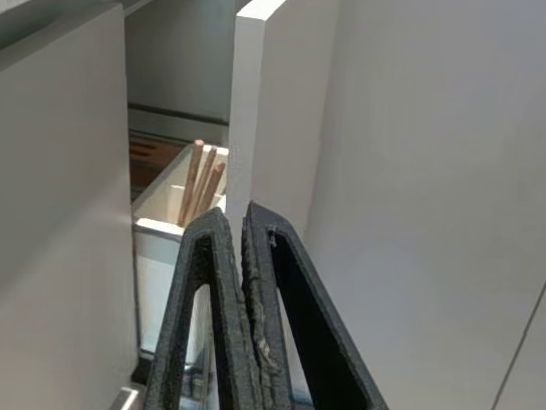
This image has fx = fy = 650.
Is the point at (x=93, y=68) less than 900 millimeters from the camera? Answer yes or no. yes
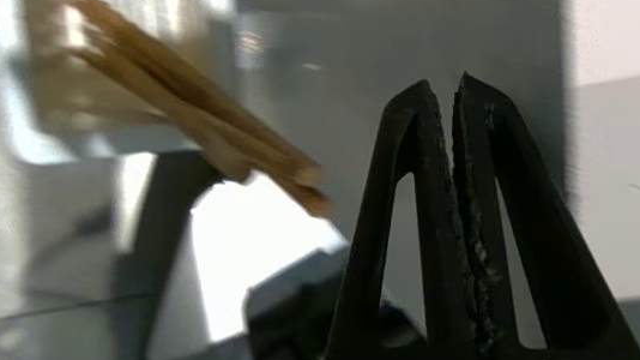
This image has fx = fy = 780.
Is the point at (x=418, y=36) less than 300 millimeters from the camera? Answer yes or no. yes
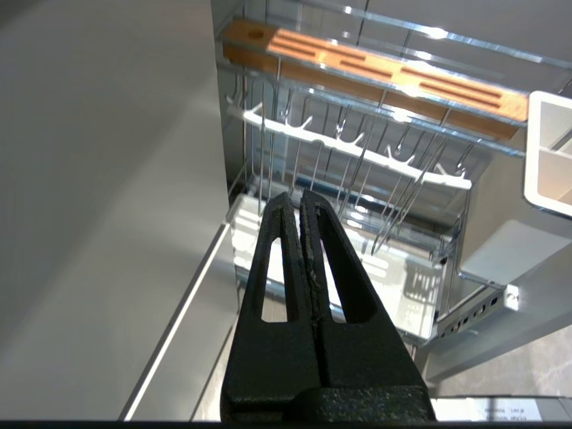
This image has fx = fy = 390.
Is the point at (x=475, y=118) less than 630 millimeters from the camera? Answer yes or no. yes
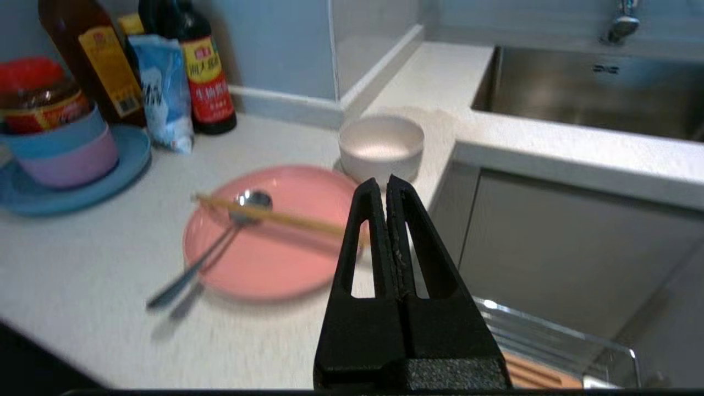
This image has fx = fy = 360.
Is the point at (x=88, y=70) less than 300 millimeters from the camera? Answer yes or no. no
